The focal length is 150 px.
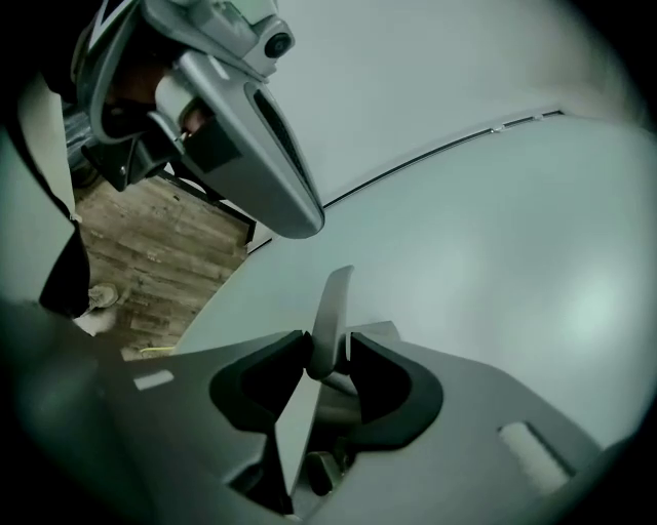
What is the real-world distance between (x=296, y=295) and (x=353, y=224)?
1.385ft

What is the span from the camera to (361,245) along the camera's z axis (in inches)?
23.74

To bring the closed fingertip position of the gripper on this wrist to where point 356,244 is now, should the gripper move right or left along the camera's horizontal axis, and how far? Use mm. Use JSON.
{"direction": "right", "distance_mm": 118}

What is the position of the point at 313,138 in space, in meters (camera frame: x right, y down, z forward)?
(-0.068, -0.528, 0.574)

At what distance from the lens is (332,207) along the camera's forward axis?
75.7cm

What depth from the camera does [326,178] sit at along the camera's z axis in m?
0.72

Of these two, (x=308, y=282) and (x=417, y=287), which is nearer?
(x=417, y=287)

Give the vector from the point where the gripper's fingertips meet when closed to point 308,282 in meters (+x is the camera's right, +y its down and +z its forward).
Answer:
(-0.087, 0.050, 0.591)

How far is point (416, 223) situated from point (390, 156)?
0.35 meters

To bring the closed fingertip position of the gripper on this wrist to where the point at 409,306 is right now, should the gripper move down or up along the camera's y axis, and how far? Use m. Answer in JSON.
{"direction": "down", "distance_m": 0.087}

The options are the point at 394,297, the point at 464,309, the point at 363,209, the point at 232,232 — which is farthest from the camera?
the point at 232,232

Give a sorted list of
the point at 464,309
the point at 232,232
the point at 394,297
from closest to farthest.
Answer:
1. the point at 464,309
2. the point at 394,297
3. the point at 232,232

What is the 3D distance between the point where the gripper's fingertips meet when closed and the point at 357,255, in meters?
0.51

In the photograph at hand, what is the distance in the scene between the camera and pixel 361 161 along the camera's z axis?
0.63 meters

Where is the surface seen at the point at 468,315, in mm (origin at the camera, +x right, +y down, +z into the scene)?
(373, 149, 319)

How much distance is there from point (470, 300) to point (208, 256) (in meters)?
1.28

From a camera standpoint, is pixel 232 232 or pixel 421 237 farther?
pixel 232 232

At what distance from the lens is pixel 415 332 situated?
1.279 ft

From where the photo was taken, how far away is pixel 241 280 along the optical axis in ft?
3.31

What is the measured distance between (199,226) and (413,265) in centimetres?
120.0

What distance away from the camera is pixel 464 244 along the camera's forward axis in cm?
38.1

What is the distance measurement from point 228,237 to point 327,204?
0.76m

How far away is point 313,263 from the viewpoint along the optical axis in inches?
28.26

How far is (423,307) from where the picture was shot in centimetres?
40.2

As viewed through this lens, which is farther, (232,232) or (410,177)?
(232,232)

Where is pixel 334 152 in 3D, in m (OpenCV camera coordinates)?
(0.023, -0.489, 0.621)

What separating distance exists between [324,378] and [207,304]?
104.5 cm
